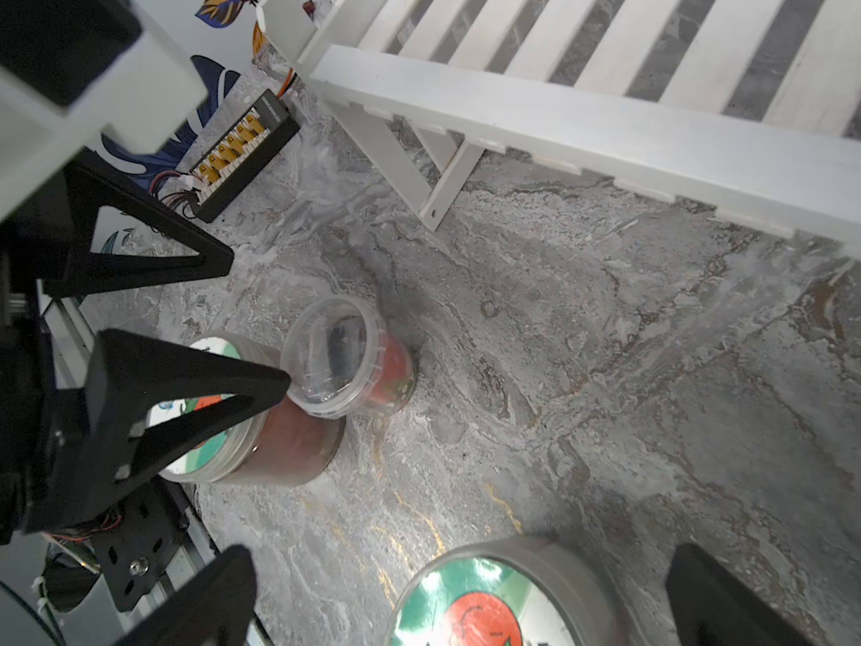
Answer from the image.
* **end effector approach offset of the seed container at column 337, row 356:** 15.6 centimetres
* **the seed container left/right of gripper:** left
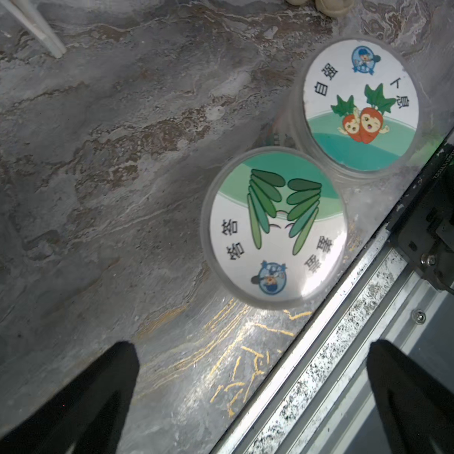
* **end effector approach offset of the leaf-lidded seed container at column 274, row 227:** 5.6 centimetres
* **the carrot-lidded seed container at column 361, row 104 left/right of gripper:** right
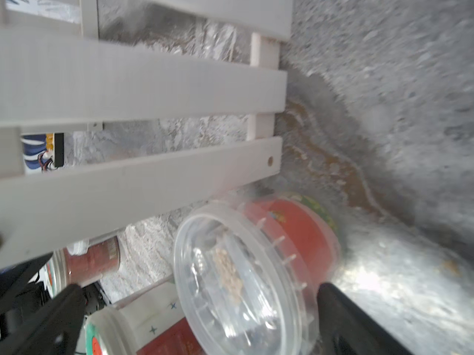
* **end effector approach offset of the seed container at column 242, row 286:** 0.7 centimetres
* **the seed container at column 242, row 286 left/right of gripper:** right
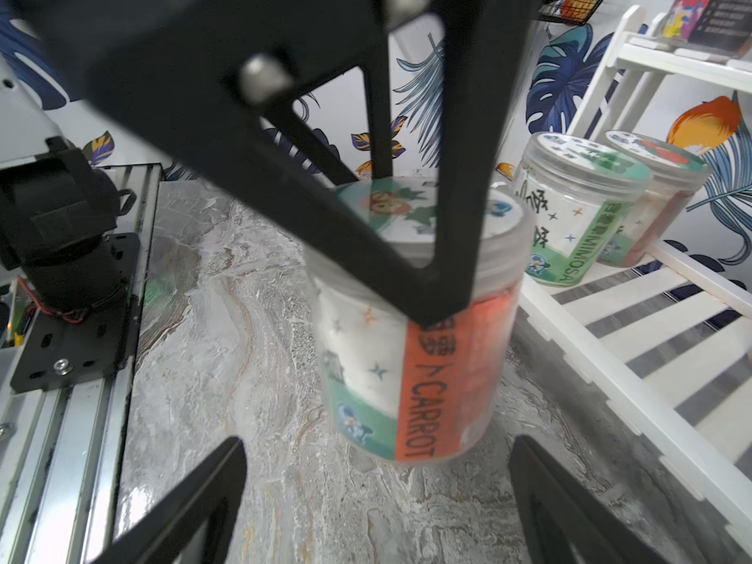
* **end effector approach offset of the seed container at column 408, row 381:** 1.3 centimetres
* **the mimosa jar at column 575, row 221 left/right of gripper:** right
